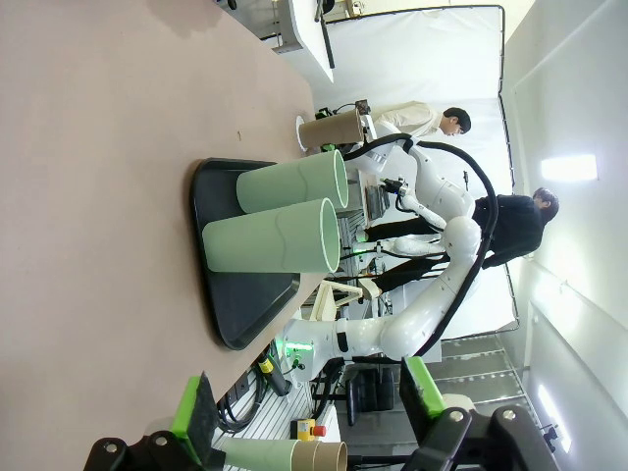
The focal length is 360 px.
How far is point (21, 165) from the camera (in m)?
0.186
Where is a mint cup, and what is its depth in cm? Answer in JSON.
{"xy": [295, 237], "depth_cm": 36.6}
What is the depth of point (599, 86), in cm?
204.0
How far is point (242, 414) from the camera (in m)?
0.710
